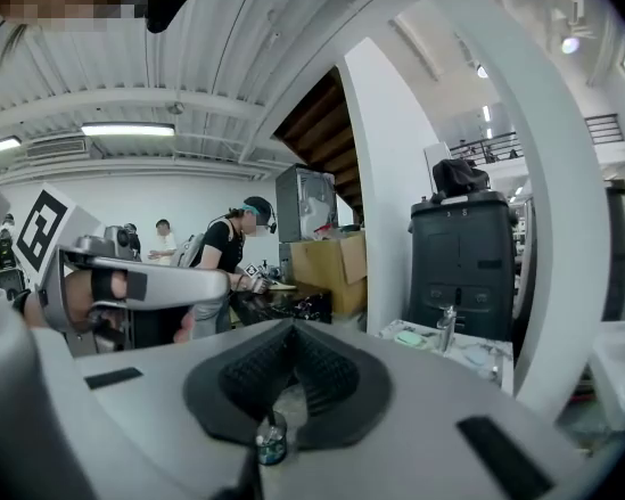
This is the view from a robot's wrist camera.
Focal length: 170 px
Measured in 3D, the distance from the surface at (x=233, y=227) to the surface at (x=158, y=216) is 2349 mm.
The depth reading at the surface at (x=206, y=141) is 2089 mm.
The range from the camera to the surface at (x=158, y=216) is 2130 mm.
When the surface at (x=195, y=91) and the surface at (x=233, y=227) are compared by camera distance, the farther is the surface at (x=195, y=91).
